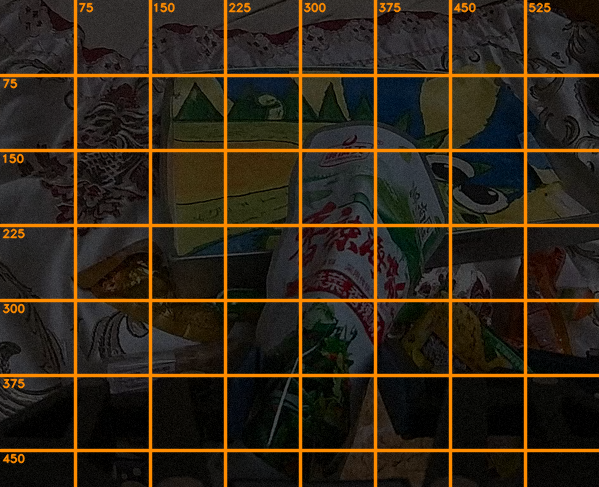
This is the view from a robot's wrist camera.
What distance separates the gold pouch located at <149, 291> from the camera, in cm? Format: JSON {"answer_cm": 27.6}
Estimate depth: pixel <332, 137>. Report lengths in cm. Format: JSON {"answer_cm": 19.0}
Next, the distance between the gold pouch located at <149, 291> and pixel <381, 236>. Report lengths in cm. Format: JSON {"answer_cm": 17.0}
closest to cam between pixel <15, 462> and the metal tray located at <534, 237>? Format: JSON {"answer": "pixel <15, 462>"}
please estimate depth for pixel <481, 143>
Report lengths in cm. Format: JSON {"answer_cm": 44.4}
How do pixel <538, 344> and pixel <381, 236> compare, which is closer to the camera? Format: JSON {"answer": "pixel <381, 236>"}
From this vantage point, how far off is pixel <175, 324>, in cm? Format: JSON {"answer_cm": 26.2}
